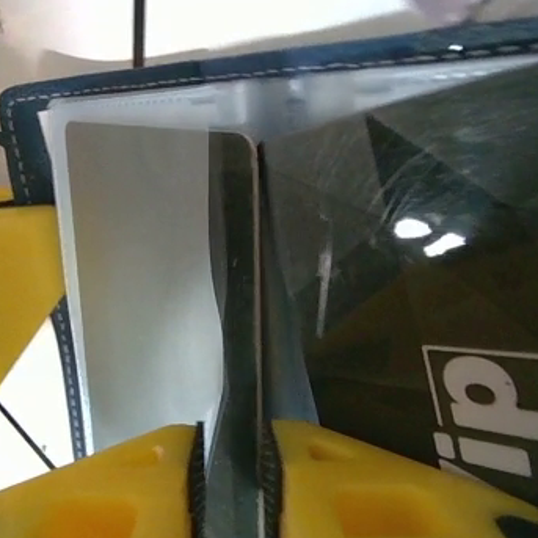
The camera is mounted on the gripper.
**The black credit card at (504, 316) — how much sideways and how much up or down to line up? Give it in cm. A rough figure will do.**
right: 3; up: 4

